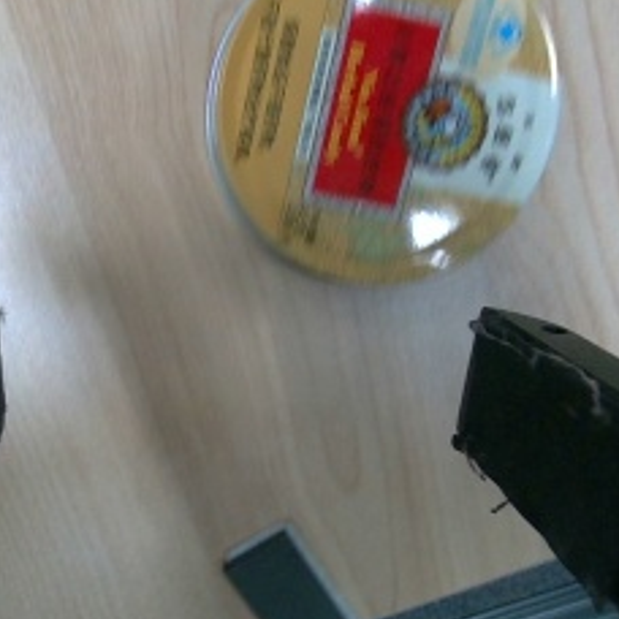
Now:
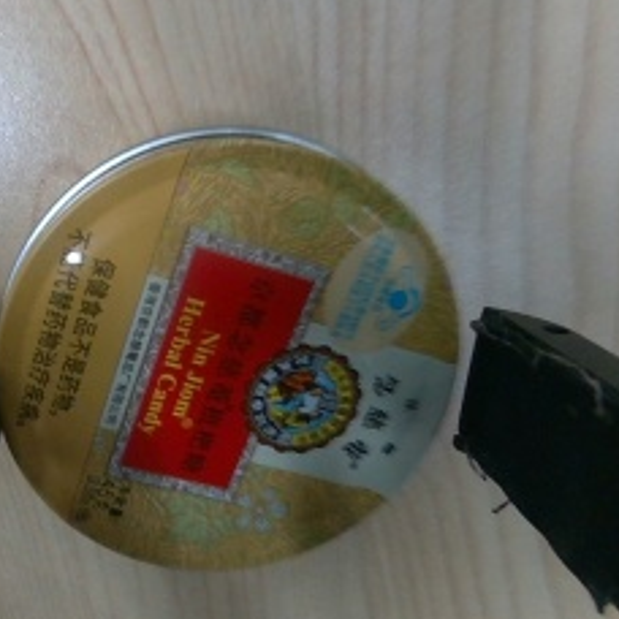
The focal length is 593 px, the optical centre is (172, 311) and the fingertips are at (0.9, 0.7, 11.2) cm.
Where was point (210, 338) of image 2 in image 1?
[370, 77]
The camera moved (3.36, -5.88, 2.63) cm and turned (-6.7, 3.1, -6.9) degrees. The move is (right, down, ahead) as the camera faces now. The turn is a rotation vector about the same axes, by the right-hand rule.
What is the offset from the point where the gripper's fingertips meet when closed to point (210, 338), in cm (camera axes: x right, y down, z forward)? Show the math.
Match in image 1: (370, 77)
Lens distortion: small
Corrected for the turn = (370, 77) rotated by (6.7, -3.1, 6.9) degrees = (376, 23)
Disparity in y = 23 - 338 = -315 px
Pixels from centre = 23 - 311 = -288 px
Depth = (focal length × move down - pixels from centre × move ahead) / disparity = (593 × (-5.88) - (-288) × 2.63) / (-315) = (-3486.84 - (-757.44)) / (-315) = -2729.4 / (-315) = 8.7 cm
Right of the camera = (x - centre x) × depth / focal length = (210 - 172) × 8.7 / 593 = 0.6 cm
Down from the camera = (y - centre y) × depth / focal length = (338 - 311) × 8.7 / 593 = 0.4 cm
From the fingertips = (right, down, depth) - fingertips = (0.6, 0.4, 8.7) - (0.9, 0.7, 11.2) = (-0.3, -0.3, -2.5) cm
Between the fingers? maybe
